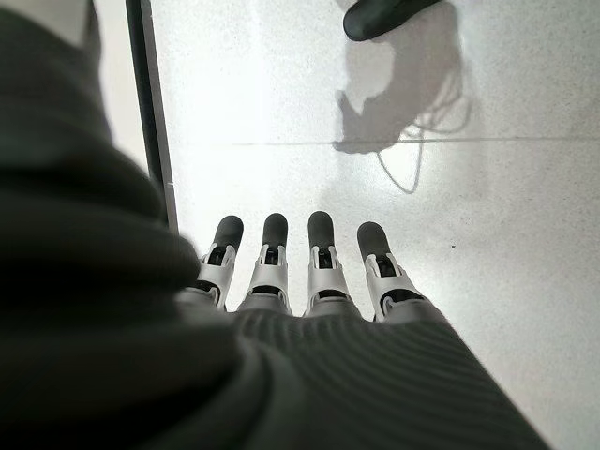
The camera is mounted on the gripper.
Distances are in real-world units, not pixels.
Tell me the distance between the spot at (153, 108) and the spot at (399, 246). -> 0.575 metres
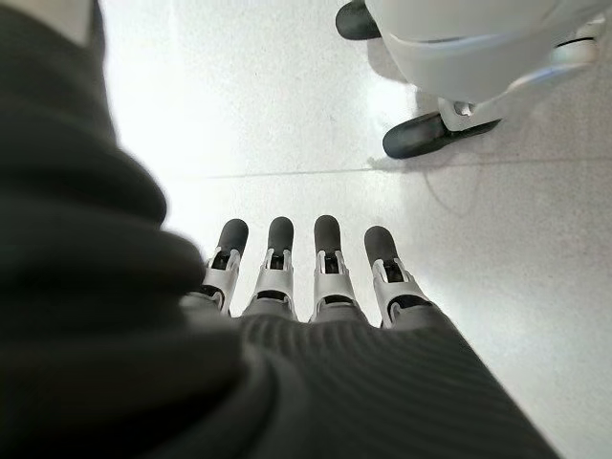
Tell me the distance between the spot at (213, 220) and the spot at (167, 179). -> 0.162 metres
